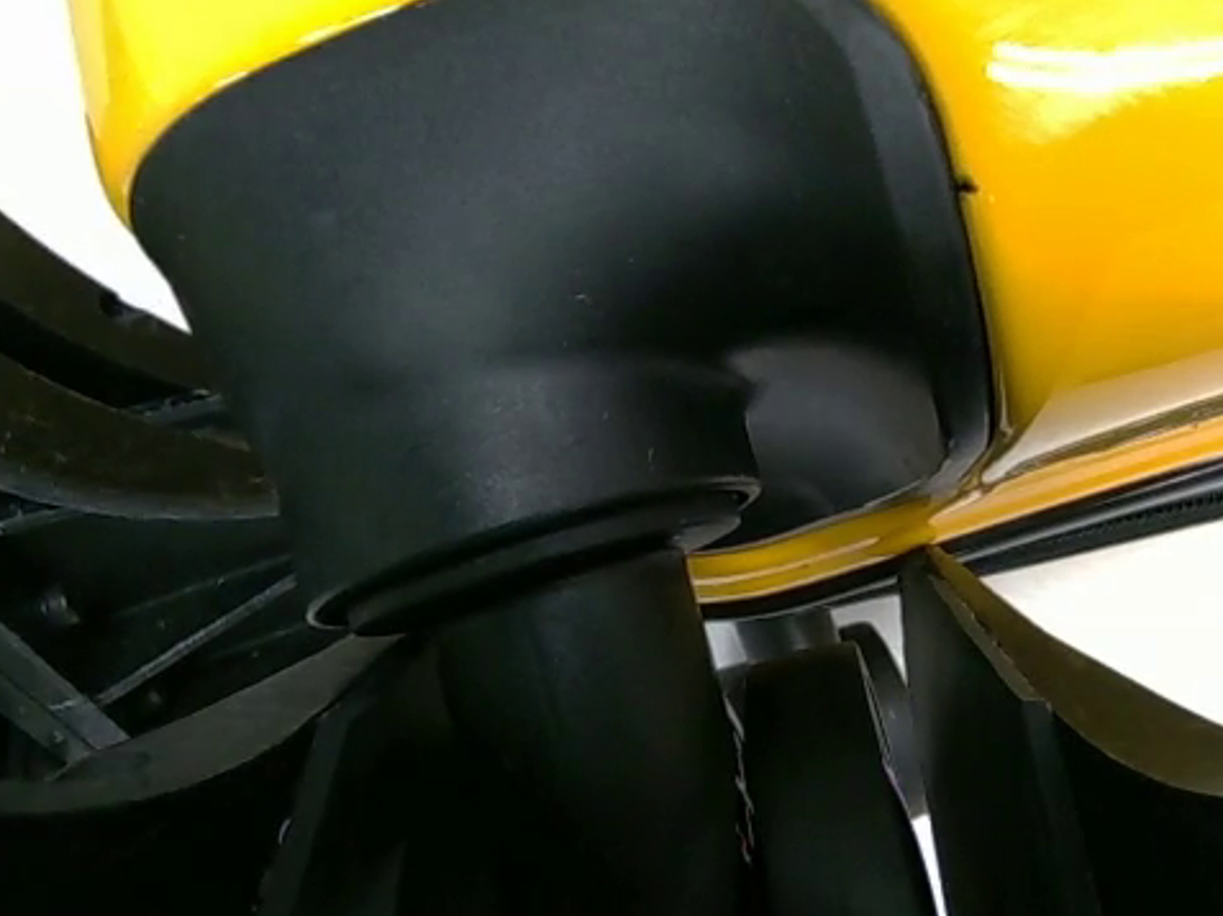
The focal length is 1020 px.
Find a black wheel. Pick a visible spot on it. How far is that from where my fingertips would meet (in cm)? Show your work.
Where the fingertips would meet: pixel (715, 569), depth ≈ 14.9 cm
Black wheel: pixel (811, 817), depth ≈ 10.7 cm
Ahead = object depth - fingertip depth = 10.7 - 14.9 = -4.2 cm
Right of the fingertips ≈ 1.2 cm
Down from the fingertips ≈ 2.1 cm
Total distance = sqrt(ahead^2 + right^2 + down^2) = sqrt((-4.2)^2 + 1.2^2 + 2.1^2) = 4.8 cm
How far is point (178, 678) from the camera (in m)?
0.17
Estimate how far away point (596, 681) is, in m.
0.09
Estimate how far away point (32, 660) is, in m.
0.15
